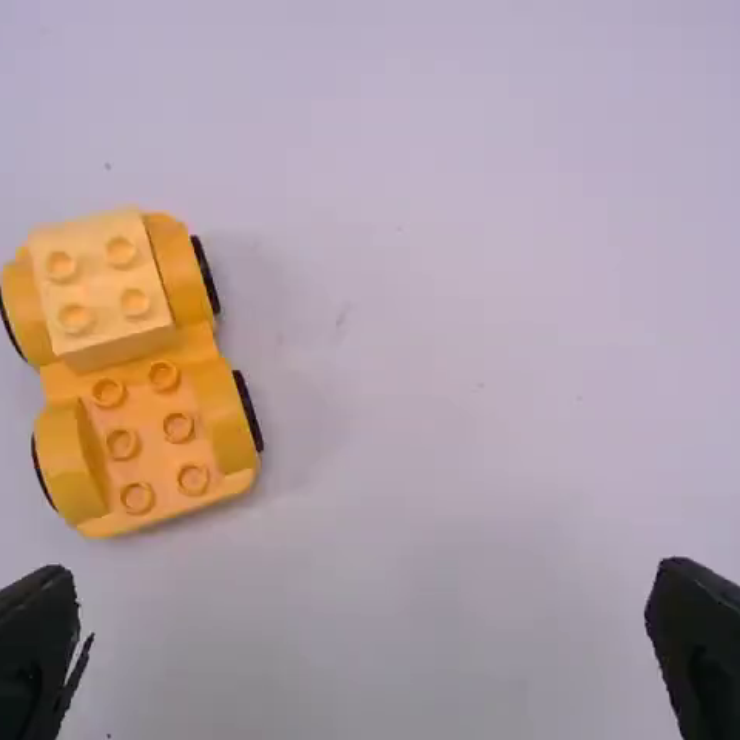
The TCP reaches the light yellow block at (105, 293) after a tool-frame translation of 7.2 centimetres left, 2.1 centimetres up and 8.9 centimetres forward.
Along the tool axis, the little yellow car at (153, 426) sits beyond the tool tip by 8.0 centimetres.
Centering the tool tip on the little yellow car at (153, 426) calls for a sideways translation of 6.1 centimetres left.
